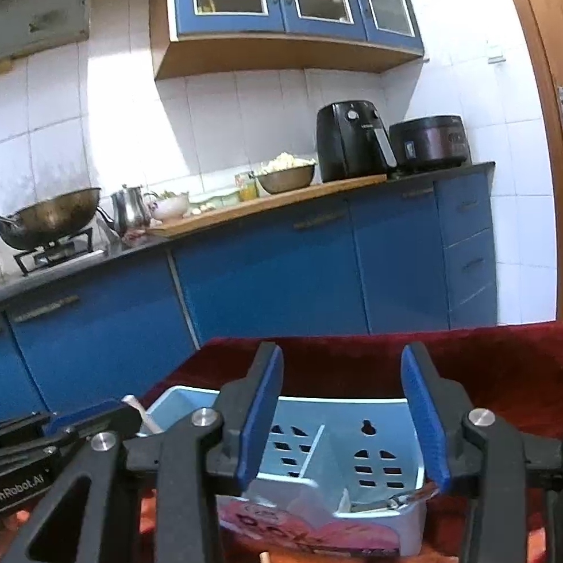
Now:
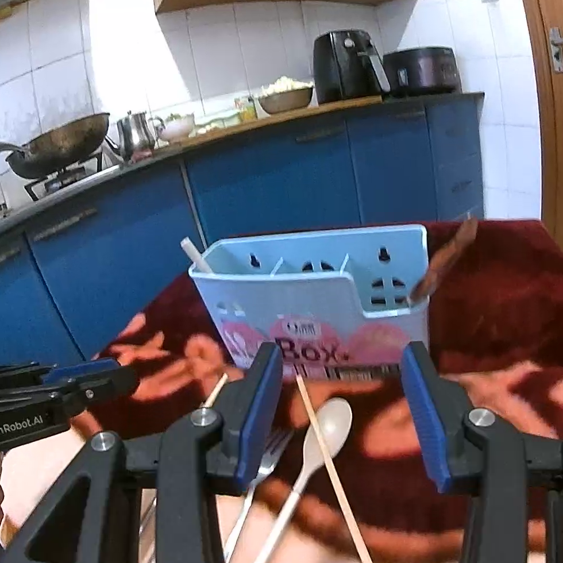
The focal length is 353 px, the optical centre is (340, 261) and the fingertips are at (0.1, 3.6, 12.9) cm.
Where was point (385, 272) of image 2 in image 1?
[370, 444]
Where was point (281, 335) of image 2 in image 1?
[238, 512]
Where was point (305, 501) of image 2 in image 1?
out of view
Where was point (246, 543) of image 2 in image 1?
out of view
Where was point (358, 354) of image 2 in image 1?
[333, 540]
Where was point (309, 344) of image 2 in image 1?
[274, 526]
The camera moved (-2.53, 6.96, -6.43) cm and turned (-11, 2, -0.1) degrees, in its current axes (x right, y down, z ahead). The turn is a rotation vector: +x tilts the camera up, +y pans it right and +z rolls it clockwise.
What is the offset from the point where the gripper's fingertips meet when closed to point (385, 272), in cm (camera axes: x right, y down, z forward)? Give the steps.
In image 1: (370, 444)
Lens distortion: too large to triangulate
Estimated depth ≈ 29.6 cm
Right of the camera = (x - centre x) * depth / focal length = (385 - 340) * 29.6 / 353 = 3.8 cm
Down from the camera = (y - centre y) * depth / focal length = (272 - 261) * 29.6 / 353 = 0.9 cm
From the fingertips = (right, down, depth) - fingertips = (3.8, 0.9, 29.6) - (0.1, 3.6, 12.9) = (3.7, -2.7, 16.7) cm
If I closed now, would that point be between the fingertips? no
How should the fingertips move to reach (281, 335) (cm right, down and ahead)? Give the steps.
In image 1: (238, 512)
Lens distortion: too large to triangulate
Estimated depth ≈ 27.3 cm
Right of the camera ≈ -4.7 cm
Down from the camera ≈ 5.9 cm
From the fingertips = (right, down, depth) - fingertips = (-4.7, 5.9, 27.3) - (0.1, 3.6, 12.9) = (-4.8, 2.3, 14.4) cm
If I closed now, would that point be between the fingertips? no
